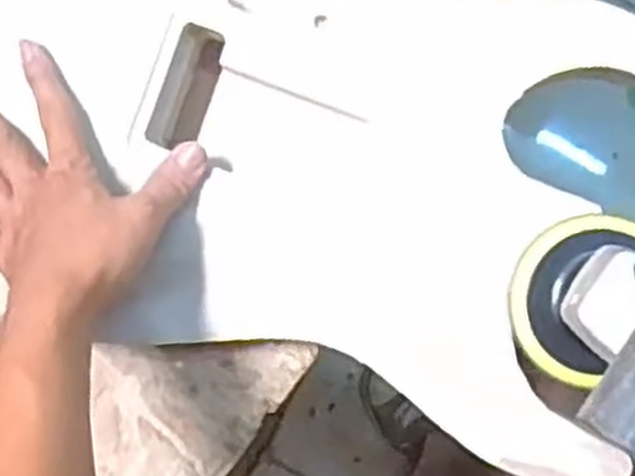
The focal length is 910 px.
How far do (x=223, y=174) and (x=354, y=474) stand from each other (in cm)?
82.4

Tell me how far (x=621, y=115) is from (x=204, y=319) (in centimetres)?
79.8

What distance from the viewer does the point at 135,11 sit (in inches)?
20.92

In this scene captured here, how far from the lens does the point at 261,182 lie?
0.538 meters

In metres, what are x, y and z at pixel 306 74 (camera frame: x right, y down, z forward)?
(-0.006, -0.095, 0.541)

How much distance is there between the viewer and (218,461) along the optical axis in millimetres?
580

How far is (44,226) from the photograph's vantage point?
0.474m

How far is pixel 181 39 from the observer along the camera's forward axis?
1.778ft

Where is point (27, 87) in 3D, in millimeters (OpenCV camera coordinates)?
(-165, -85, 534)

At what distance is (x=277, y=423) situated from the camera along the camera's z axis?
49.82 inches

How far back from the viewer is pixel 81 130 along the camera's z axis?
20.69 inches

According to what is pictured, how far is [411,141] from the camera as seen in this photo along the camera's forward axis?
529 mm

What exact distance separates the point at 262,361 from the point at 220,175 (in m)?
0.122

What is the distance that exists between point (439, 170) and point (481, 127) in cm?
3.4

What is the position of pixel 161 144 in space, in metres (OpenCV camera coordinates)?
(-0.092, -0.055, 0.551)

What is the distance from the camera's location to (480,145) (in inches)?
20.47

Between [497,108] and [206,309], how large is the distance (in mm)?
205

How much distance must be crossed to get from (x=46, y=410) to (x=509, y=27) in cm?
33.7
